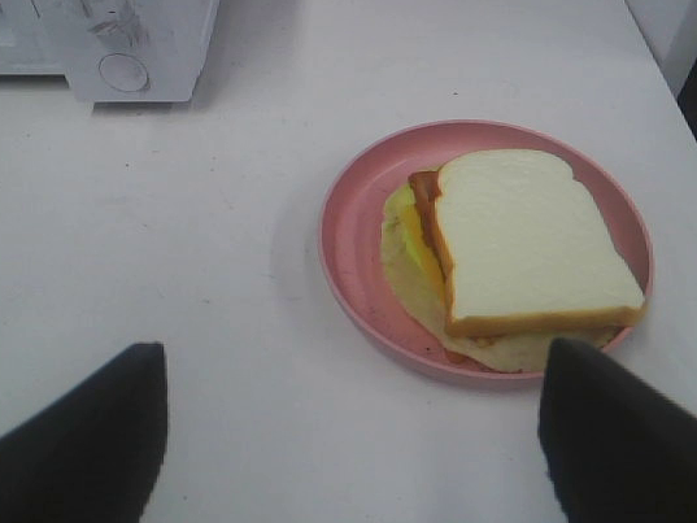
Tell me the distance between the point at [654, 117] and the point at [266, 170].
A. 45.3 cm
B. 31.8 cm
B. 31.8 cm
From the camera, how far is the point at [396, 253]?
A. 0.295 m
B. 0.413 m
B. 0.413 m
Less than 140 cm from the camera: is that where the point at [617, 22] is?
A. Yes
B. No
A. Yes
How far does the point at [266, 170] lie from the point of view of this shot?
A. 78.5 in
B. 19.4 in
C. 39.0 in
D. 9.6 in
B. 19.4 in
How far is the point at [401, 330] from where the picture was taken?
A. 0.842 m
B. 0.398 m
B. 0.398 m
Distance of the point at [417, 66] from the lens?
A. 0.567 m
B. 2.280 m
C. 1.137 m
A. 0.567 m
